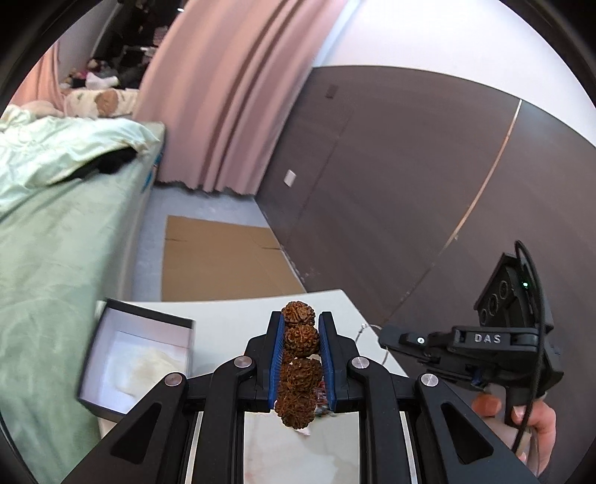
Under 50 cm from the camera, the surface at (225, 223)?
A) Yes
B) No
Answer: B
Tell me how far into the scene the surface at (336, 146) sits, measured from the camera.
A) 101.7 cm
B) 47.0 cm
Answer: A
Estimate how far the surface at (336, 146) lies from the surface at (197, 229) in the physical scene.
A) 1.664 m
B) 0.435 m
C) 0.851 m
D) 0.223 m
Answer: C
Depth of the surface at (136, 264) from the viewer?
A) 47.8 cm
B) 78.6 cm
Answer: B
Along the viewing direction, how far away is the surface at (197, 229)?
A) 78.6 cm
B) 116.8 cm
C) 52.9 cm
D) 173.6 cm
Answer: B
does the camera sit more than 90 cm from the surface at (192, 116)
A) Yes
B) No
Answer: A
